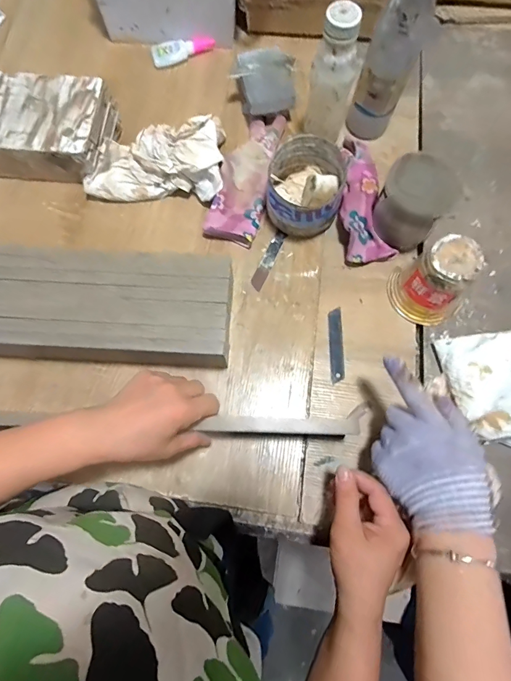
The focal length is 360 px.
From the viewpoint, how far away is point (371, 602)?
31.2 centimetres

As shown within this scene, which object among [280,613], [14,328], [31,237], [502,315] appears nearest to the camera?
[14,328]

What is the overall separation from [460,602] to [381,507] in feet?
0.282

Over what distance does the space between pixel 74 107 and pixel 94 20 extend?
0.835 feet

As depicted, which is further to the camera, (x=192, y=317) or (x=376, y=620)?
(x=192, y=317)

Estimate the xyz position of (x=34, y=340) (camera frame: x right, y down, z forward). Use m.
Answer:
(-0.249, 0.000, 0.409)

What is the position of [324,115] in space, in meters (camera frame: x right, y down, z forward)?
(0.095, -0.311, 0.500)

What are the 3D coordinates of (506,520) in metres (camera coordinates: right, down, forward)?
(0.287, 0.205, 0.413)

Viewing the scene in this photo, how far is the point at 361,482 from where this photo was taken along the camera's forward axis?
361mm

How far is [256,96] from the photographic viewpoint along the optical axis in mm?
517

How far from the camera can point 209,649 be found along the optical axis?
212 millimetres

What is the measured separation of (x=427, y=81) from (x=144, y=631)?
0.771 metres

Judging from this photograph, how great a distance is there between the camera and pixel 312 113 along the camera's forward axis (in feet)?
1.666

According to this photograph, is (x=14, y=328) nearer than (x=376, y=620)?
No

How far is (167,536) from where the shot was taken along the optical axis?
284 millimetres

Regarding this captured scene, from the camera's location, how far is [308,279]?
0.498 m

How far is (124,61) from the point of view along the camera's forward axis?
0.604m

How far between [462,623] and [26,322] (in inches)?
19.80

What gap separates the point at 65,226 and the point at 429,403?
537mm

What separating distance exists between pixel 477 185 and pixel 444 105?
0.151m

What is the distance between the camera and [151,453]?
33.9 centimetres

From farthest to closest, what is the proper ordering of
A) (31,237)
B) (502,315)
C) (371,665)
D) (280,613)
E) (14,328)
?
(280,613)
(31,237)
(502,315)
(14,328)
(371,665)

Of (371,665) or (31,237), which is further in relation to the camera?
(31,237)
